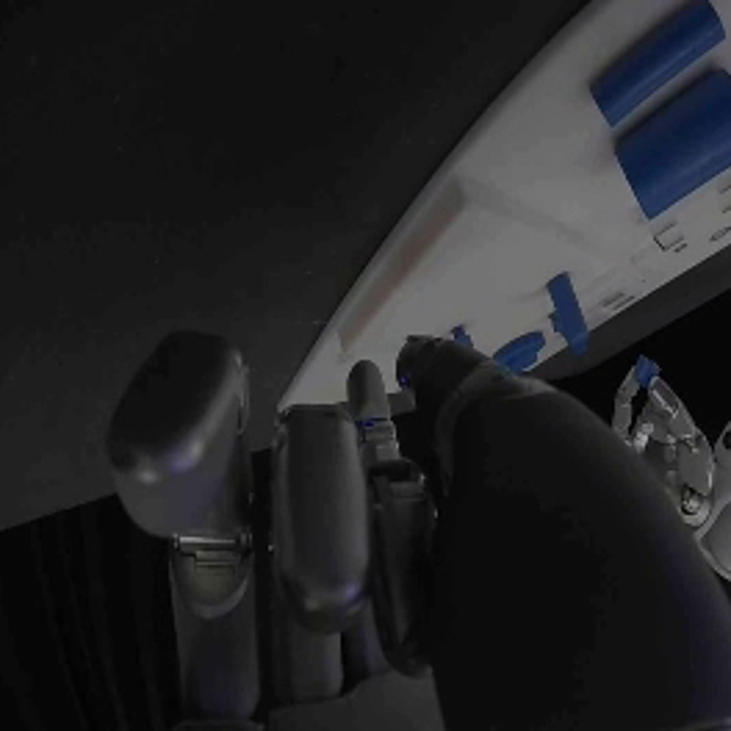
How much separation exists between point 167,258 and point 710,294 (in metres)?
0.890

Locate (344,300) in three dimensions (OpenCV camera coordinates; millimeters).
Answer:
(-12, -28, 206)

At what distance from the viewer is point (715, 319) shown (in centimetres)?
58.1

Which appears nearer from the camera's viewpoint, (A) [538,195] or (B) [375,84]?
(B) [375,84]

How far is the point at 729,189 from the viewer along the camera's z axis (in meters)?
0.152

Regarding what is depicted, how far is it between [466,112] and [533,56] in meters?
0.028

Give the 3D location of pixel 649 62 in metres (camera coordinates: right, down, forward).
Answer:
(0.087, -0.088, 0.089)

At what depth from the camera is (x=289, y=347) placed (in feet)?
0.772

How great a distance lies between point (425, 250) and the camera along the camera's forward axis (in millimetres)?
157

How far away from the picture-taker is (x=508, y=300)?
245 mm

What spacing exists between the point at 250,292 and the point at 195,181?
6.4cm

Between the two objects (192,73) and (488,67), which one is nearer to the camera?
(192,73)

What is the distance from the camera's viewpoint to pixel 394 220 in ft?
0.547

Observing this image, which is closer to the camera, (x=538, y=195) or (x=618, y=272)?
(x=538, y=195)

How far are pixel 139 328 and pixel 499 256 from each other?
17.4 cm

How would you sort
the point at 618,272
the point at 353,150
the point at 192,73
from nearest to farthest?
the point at 192,73 → the point at 353,150 → the point at 618,272

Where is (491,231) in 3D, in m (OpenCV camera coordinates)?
(0.053, -0.049, 0.157)

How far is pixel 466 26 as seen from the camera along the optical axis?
9.3cm

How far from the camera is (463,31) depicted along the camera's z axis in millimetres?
94

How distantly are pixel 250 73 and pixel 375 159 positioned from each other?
0.054 m

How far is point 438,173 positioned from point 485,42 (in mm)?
48

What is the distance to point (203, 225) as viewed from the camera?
0.130 meters

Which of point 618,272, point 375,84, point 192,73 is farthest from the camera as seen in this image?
point 618,272
